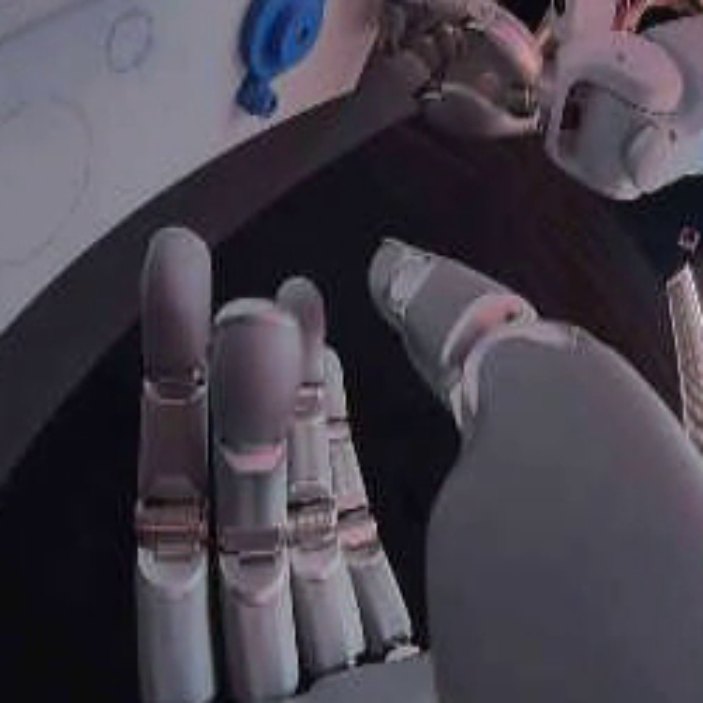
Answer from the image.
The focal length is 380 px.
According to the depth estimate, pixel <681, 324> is 5ft from the camera.
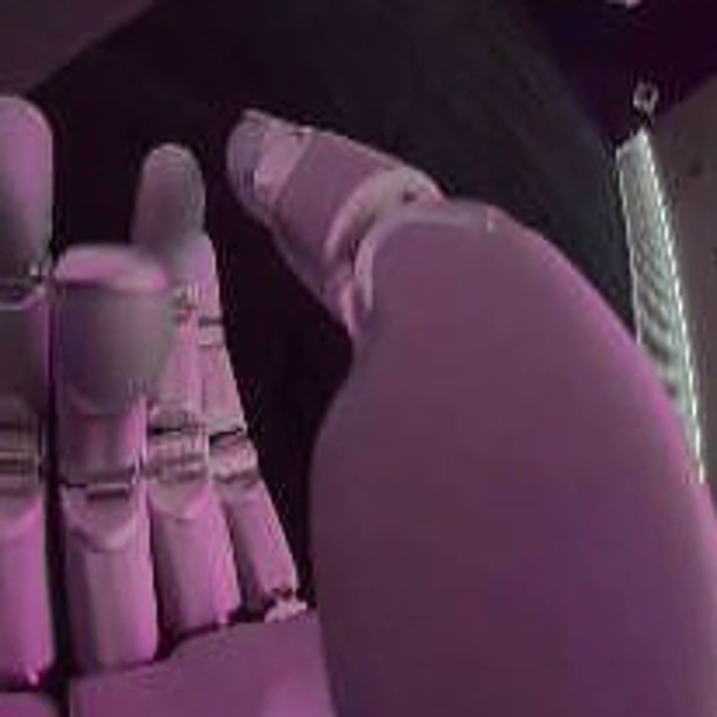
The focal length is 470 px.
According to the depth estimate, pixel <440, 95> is 4ft from the camera.
